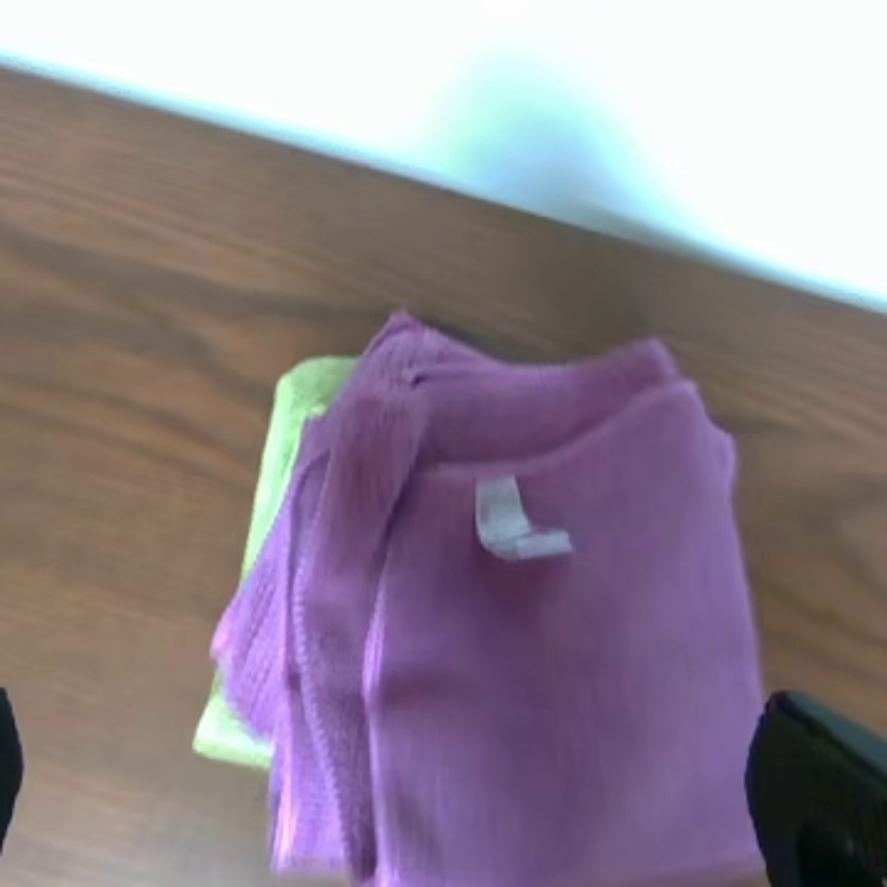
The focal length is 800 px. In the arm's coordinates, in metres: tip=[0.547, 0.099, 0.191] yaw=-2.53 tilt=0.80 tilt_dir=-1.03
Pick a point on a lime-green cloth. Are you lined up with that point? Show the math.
Lime-green cloth: at (311, 383)
Spot straight below the gripper: (337, 731)
Error right in the image ≈ -0.011 m
Error up in the image ≈ 0.122 m
Image right, in the arm's axes = (cos(yaw), sin(yaw)) = (cos(-2.53), sin(-2.53)) = (-0.819, -0.574)
Image up, in the arm's axes = (-sin(yaw), cos(yaw)) = (0.574, -0.819)
Move = error right · image right + error up · image up = -0.011 · (-0.819, -0.574) + 0.122 · (0.574, -0.819) = (0.079, -0.094) m
Target = tip + move = (0.547, 0.099) + (0.079, -0.094) = (0.626, 0.005) m
Length of the move = √(0.079² + (-0.094)²) = 0.123 m
Lined up (within 0.02 m)? 0.123 ≥ 0.02, so no
